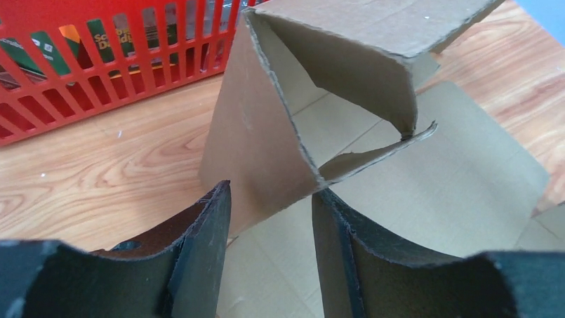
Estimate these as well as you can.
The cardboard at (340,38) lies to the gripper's right.
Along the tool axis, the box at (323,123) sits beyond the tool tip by 14.5 centimetres.
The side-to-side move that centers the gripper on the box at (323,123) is 5.4 centimetres to the right.
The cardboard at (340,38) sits 8.7 centimetres from the camera.
